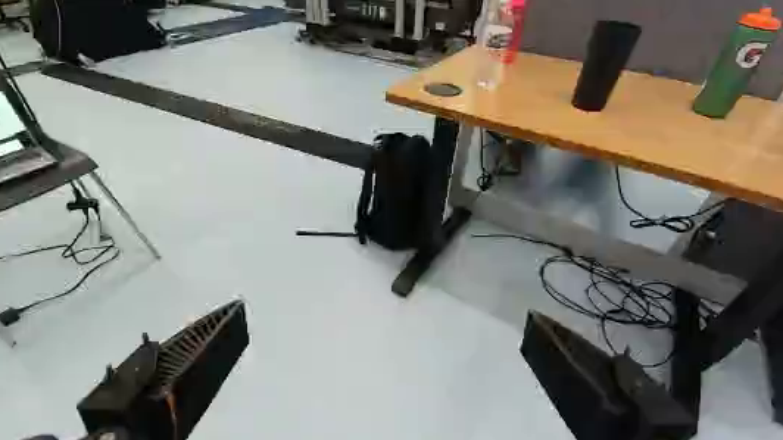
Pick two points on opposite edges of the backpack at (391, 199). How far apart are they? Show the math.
Real size ~ 43.7 cm
Opposite edges: (386, 246), (399, 133)
Size in the image = sqrt((399 - 386)**2 + (246 - 133)**2) = 114 px
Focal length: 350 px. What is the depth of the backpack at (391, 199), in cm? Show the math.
Distance from the camera = focal length * real size / size in the image = 350 * 43.7 / 114 = 134.2 cm
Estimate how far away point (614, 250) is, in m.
1.38
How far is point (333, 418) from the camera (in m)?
0.92
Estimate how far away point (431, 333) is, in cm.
112.6
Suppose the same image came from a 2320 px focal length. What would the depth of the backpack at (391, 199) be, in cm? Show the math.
Distance from the camera = focal length * real size / size in the image = 2320 * 43.7 / 114 = 889.3 cm
